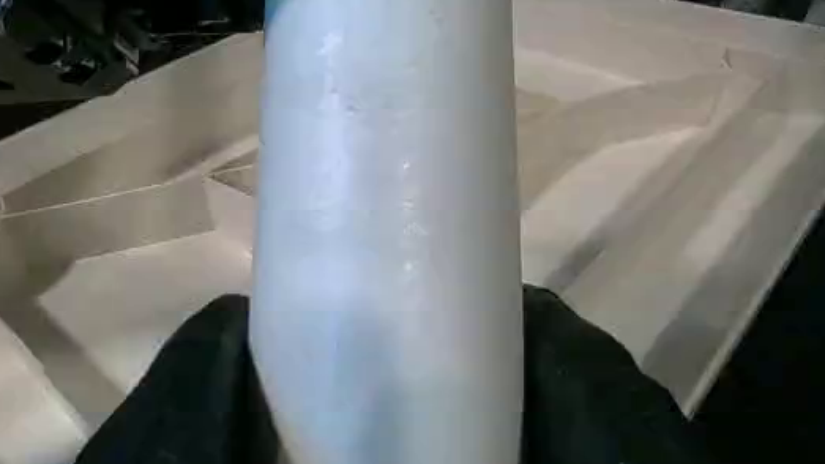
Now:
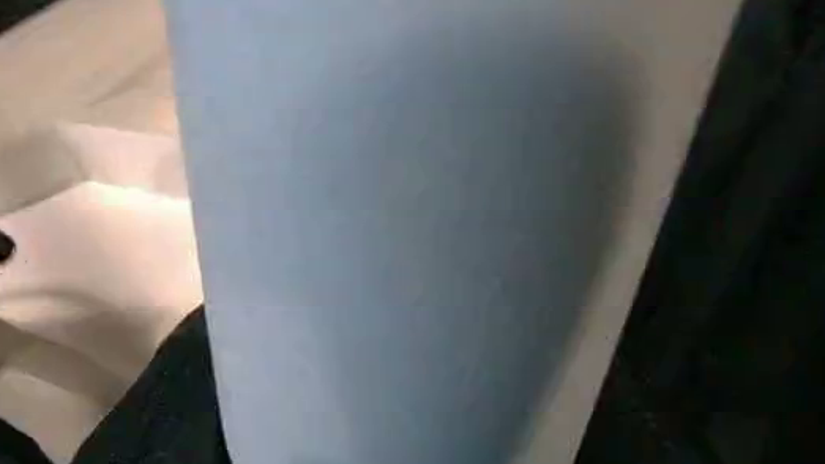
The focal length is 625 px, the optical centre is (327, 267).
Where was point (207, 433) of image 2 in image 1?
on the gripper
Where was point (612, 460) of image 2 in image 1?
on the gripper
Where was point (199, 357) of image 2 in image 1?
on the gripper
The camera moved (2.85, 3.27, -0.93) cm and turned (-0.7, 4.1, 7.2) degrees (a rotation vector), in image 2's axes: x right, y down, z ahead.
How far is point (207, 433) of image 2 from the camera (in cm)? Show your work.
Match in image 1: it moves with the camera, so can't triangulate
Depth by eye ≈ 7.5 cm
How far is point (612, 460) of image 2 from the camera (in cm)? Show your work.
Match in image 1: it moves with the camera, so can't triangulate
Depth by eye ≈ 7.0 cm
